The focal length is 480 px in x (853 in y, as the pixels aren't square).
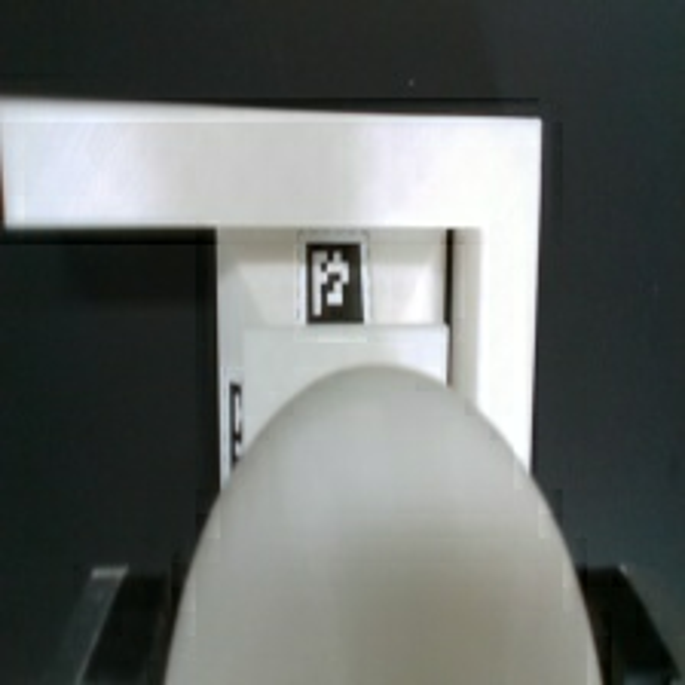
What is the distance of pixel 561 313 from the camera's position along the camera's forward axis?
0.663 ft

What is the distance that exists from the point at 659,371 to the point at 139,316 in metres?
0.216

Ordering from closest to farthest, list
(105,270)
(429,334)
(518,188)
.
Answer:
(429,334), (518,188), (105,270)

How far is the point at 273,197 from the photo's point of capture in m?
0.159

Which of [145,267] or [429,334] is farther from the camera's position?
[145,267]

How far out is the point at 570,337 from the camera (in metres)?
0.203

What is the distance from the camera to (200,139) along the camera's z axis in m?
0.156

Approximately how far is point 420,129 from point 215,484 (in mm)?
113

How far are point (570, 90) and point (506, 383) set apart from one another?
76 mm

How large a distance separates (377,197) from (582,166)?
0.093 m

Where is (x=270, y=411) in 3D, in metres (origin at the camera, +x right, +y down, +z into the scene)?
(-0.022, 0.012, 0.135)

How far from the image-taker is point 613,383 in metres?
0.207

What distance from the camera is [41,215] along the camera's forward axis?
0.153m

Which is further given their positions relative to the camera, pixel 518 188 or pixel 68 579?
pixel 68 579

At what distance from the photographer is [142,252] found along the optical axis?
186mm

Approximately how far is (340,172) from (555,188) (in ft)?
0.308

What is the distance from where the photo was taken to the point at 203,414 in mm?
194

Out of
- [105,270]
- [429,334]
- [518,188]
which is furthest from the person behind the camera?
[105,270]

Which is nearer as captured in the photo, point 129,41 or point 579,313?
point 129,41

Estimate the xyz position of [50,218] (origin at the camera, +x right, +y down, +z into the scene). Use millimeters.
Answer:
(-94, -21, 154)

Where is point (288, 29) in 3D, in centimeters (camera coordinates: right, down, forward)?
(-2.2, -6.5, 18.3)

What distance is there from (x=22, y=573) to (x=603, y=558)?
24.5cm

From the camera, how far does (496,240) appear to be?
0.543 feet
